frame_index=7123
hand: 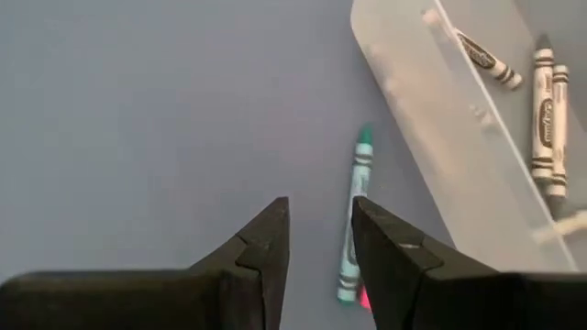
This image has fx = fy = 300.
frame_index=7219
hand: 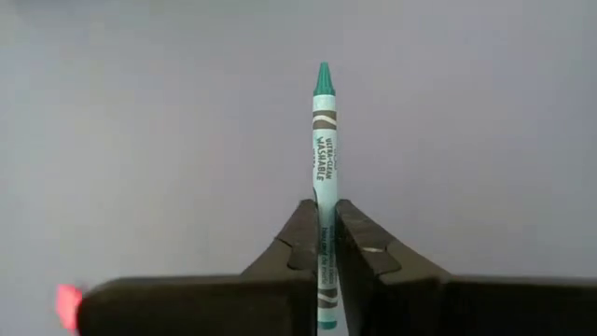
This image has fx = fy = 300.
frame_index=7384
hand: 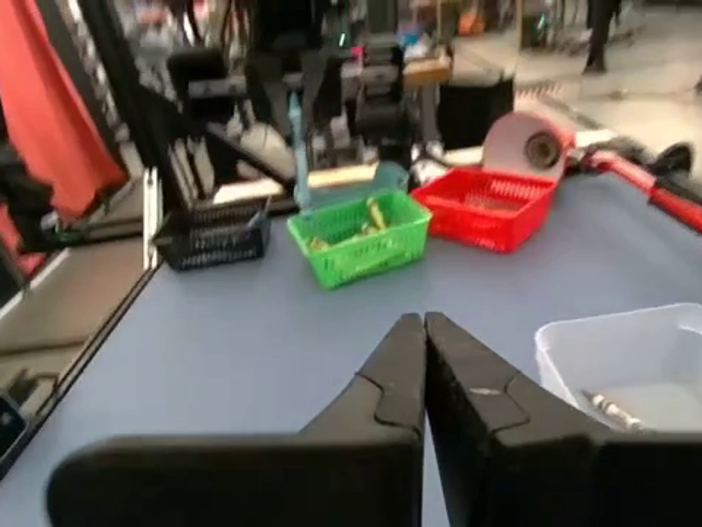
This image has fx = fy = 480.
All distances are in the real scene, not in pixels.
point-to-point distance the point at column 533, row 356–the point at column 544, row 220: 25.8 cm
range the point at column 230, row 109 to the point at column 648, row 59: 514.9 cm
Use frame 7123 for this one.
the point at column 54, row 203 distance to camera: 14.4 cm
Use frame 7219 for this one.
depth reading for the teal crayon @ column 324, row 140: 10.6 cm
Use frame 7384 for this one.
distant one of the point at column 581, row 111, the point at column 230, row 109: The point at column 581, row 111
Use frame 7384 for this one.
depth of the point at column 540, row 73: 455.0 cm
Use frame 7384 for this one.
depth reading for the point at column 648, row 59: 428.2 cm
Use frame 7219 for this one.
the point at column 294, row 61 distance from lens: 16.9 cm
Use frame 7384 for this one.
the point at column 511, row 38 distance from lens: 498.9 cm
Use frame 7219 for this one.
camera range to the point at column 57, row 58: 22.9 cm
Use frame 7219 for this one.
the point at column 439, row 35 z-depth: 14.9 cm
